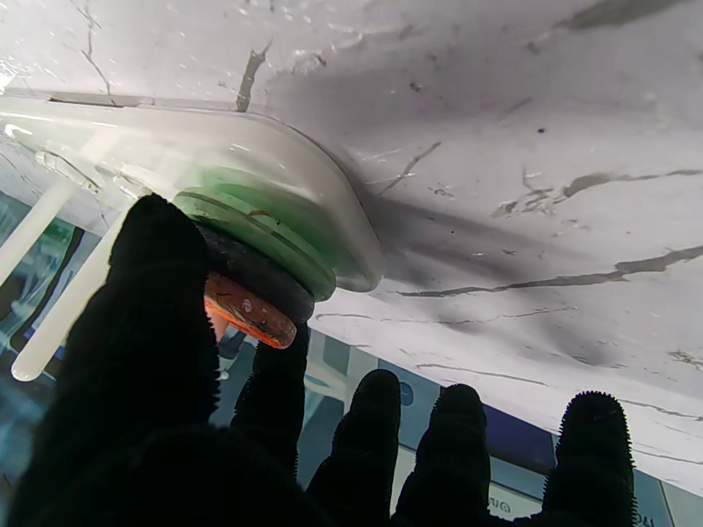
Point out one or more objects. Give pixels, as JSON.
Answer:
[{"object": "green ring", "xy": [259, 220]}, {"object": "dark ring", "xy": [265, 275]}, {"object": "orange ring", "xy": [250, 314]}]

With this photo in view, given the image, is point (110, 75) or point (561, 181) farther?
point (110, 75)

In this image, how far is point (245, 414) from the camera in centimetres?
12.8

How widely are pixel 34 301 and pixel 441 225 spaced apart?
994 mm

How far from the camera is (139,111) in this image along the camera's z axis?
0.408ft

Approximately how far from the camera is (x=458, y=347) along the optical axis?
0.661 ft

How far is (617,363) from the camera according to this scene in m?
0.131

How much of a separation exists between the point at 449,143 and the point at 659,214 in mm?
39

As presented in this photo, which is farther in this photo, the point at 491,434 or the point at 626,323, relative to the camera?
the point at 491,434

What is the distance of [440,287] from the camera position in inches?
5.72

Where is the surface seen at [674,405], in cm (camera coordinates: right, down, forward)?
(11.3, 5.0, 13.9)

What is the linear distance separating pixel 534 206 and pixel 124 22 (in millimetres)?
104

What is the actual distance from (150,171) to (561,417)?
9.55 inches

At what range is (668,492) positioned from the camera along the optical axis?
1.287ft

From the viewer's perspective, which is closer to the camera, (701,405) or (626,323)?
(626,323)

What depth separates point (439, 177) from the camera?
9.1cm

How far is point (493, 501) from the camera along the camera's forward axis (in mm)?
428

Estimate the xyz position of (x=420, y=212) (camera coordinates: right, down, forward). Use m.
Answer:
(0.018, -0.013, 0.108)
